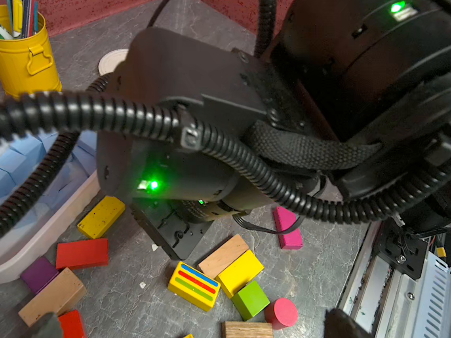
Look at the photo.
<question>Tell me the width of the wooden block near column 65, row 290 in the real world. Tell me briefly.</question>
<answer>Approximately 3.3 centimeters.</answer>
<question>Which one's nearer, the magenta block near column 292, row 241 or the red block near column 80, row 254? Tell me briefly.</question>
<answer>The red block.</answer>
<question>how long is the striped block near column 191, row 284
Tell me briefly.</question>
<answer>Best guess, 5.7 centimeters.</answer>
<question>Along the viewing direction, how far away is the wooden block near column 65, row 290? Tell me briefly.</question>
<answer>Approximately 29.2 centimeters.</answer>
